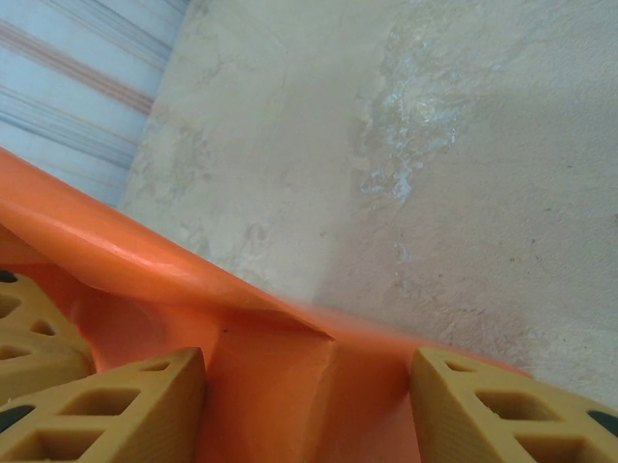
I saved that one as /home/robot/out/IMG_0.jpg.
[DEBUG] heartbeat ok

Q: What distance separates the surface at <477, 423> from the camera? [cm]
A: Approx. 6.0 centimetres
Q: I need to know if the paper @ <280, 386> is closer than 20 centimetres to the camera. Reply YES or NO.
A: YES
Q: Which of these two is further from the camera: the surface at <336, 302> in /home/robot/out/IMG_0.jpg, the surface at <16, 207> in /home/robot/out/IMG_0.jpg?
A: The surface at <336, 302> in /home/robot/out/IMG_0.jpg
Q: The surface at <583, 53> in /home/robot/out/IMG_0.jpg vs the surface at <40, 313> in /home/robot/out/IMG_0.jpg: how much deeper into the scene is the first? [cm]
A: Approx. 10.0 centimetres
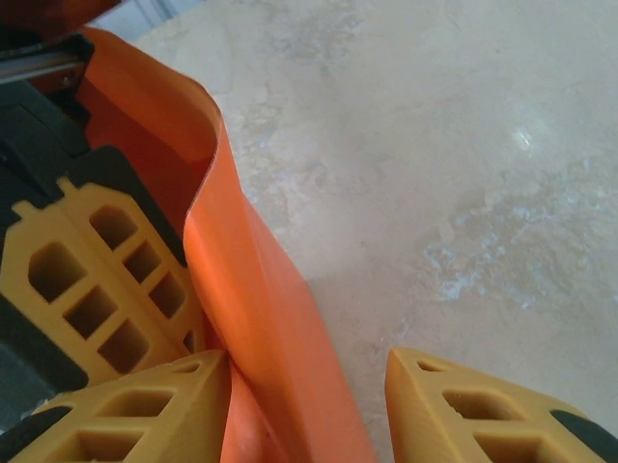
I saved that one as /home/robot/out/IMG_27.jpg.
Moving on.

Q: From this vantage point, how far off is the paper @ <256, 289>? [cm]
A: Approx. 8.6 centimetres
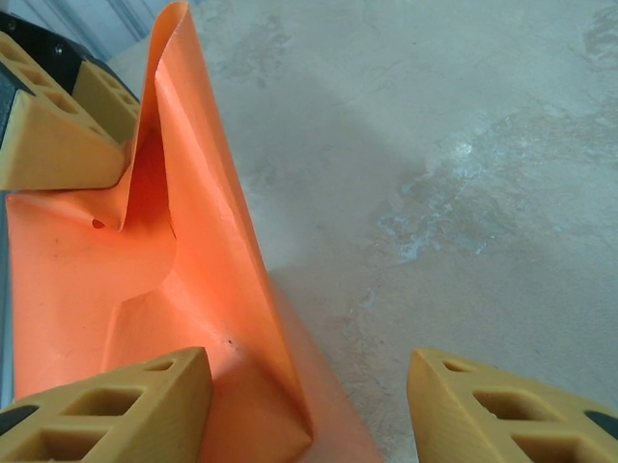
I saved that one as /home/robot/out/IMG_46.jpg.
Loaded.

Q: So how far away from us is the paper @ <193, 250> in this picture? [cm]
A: Approx. 9.7 centimetres
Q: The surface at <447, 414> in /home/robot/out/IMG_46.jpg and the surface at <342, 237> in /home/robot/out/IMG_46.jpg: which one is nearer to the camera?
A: The surface at <447, 414> in /home/robot/out/IMG_46.jpg
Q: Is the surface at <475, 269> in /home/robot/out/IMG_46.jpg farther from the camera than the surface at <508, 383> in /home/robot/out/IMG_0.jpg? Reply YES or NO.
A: YES
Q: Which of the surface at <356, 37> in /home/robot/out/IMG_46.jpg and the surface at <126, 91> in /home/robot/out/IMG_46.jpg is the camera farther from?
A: The surface at <356, 37> in /home/robot/out/IMG_46.jpg
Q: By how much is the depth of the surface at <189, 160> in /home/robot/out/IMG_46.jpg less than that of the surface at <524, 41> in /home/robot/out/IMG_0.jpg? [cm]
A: 13.1 centimetres
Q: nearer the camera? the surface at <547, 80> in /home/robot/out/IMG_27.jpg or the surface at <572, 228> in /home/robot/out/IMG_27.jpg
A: The surface at <572, 228> in /home/robot/out/IMG_27.jpg
